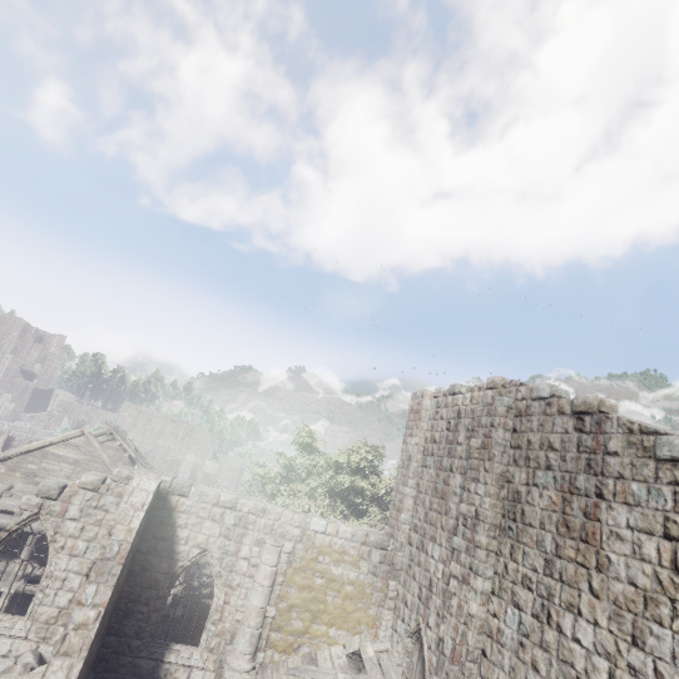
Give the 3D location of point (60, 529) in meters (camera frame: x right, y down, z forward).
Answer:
(-8.83, 6.05, 12.43)

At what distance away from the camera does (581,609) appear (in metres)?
8.44

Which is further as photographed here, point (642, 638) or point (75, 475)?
point (75, 475)

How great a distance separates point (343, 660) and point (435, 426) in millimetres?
8524

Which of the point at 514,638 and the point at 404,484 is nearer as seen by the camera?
the point at 514,638

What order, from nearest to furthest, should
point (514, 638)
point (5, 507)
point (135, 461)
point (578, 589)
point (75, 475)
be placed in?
point (578, 589) → point (514, 638) → point (5, 507) → point (75, 475) → point (135, 461)

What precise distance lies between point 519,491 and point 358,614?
26.4ft

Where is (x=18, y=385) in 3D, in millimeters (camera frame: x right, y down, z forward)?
(-63749, 9341, 77458)

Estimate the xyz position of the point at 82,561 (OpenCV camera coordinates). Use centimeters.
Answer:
(-815, 707, 1245)

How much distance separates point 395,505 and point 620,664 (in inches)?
375

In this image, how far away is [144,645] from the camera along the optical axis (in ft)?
41.2

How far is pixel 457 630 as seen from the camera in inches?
422

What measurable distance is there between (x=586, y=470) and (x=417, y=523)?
7.50 metres

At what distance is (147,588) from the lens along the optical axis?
1284cm

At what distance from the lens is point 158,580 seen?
1297 centimetres

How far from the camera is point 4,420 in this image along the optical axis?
67665 mm

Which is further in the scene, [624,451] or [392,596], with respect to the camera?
[392,596]

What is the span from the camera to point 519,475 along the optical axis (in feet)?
36.8

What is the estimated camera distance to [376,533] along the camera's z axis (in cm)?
1585

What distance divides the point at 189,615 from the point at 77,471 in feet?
33.6

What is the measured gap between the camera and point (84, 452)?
798 inches

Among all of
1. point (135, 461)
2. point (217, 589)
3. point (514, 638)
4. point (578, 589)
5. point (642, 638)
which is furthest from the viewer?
point (135, 461)

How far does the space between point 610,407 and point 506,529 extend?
4.18m
